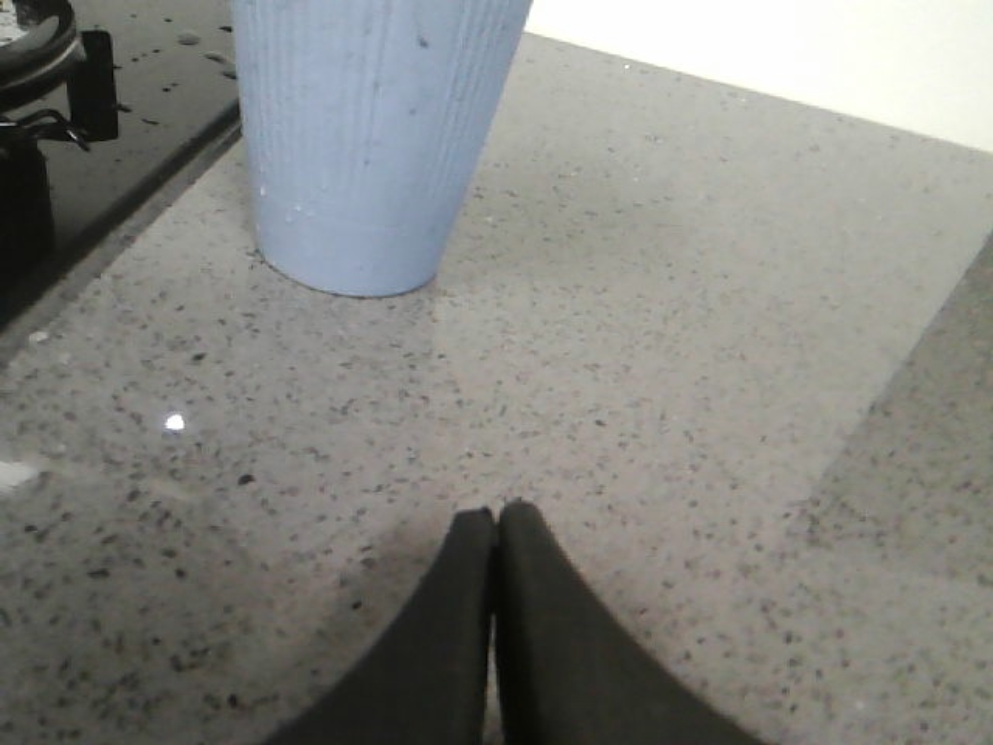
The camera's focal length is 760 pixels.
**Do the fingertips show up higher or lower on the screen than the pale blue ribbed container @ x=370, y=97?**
lower

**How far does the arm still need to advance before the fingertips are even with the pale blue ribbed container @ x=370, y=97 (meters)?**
approximately 0.087 meters

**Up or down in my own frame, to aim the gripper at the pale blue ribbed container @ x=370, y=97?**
up

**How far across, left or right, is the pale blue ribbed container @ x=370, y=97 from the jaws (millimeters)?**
30 millimeters to the left

